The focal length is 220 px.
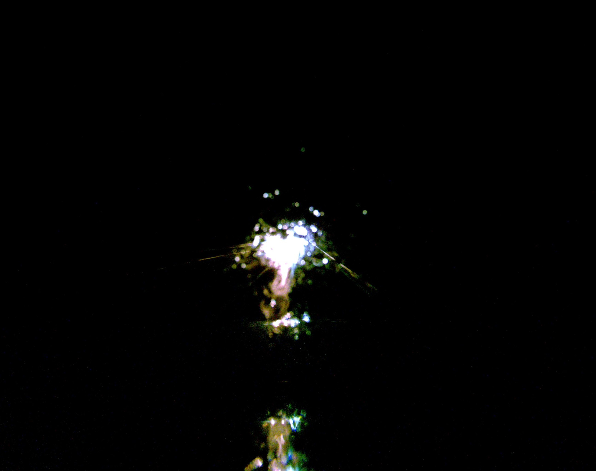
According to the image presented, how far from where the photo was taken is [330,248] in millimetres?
22303

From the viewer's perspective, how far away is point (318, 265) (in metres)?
57.6

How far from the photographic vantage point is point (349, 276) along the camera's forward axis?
8.47m

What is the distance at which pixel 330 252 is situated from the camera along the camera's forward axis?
19136 millimetres

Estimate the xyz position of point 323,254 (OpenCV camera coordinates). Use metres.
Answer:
(1.74, 1.66, 18.26)

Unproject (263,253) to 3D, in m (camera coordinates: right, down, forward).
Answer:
(-6.14, 3.02, 35.27)

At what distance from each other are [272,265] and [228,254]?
10.0 m

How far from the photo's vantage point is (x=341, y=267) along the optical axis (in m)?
10.5

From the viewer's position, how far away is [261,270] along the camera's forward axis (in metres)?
9.87

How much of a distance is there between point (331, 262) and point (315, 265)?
44757mm

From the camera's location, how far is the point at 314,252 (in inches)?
2280

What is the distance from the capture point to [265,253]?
3536cm

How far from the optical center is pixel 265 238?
41.2 meters

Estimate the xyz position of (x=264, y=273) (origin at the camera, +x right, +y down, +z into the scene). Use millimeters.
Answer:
(-1603, 1625, 9422)
